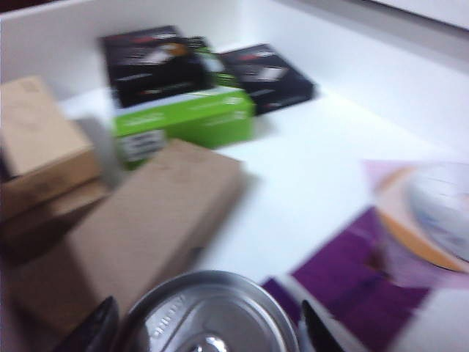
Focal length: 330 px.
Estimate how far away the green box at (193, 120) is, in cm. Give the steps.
Actual size: about 13.7 cm
Edge pixels: (116, 140), (252, 105)
Size in pixels = sqrt((252 - 116)^2 + (140 - 105)^2) = 140 px
Distance = focal length * actual size / size in pixels = 330 * 13.7 / 140 = 32.3 cm
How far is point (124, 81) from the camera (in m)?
0.332
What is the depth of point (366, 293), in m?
0.246
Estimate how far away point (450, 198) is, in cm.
31.4
